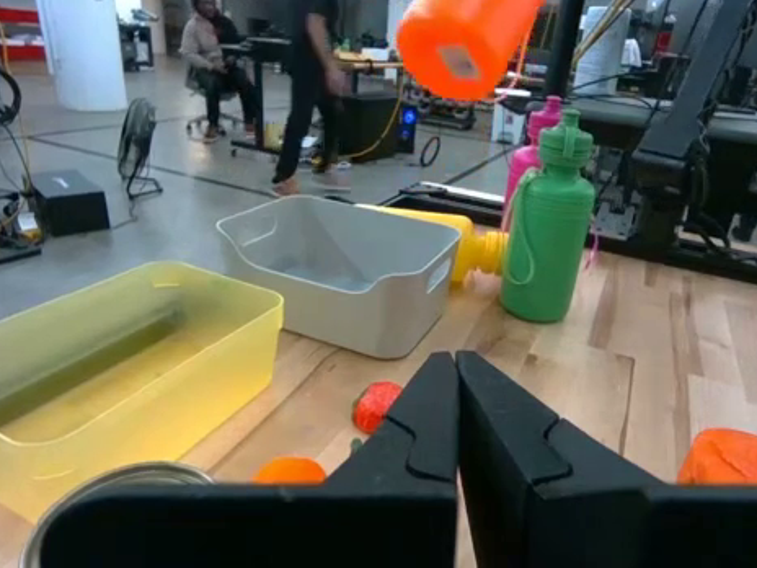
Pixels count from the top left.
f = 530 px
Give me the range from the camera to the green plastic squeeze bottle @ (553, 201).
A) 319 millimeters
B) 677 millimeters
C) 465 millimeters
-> C)
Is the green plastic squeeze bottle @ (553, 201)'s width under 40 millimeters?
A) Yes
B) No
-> B)
